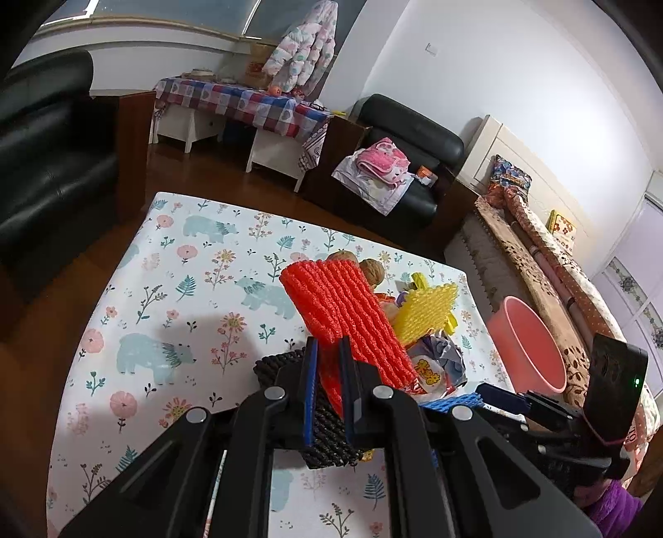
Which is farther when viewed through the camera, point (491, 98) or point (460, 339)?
point (491, 98)

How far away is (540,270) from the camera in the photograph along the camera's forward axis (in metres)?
0.830

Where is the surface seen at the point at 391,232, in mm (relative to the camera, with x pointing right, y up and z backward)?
(359, 279, -1437)

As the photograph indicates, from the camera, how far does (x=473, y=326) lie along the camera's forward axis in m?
0.351

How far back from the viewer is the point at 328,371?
123 millimetres

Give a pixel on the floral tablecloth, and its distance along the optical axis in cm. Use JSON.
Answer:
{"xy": [166, 289], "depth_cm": 20.0}

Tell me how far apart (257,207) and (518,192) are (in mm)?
1793

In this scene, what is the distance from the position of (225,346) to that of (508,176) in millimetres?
2049

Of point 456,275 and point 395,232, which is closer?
point 456,275

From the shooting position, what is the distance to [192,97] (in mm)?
1136

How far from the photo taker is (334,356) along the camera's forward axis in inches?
4.85

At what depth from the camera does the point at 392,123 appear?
149.1 cm

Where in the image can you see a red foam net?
[344,306]

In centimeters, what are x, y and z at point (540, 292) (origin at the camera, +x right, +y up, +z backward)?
(72.5, -4.0, -65.8)

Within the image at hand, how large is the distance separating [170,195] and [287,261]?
0.185m

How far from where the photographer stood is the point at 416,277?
335mm

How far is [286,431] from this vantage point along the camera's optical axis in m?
0.066

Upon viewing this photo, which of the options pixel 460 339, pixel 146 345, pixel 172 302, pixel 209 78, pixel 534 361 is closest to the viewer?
pixel 146 345

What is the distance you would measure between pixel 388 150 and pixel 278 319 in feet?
4.806
